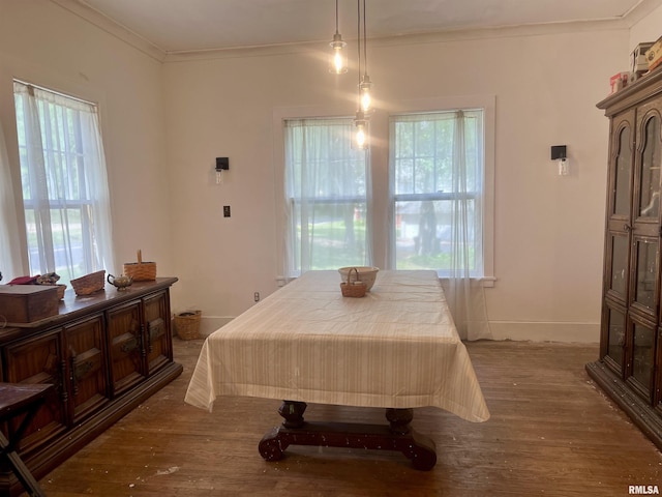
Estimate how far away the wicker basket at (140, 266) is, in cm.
318.8
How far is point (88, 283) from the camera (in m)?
2.713
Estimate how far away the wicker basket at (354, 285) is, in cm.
245.9
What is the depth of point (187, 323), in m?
4.250
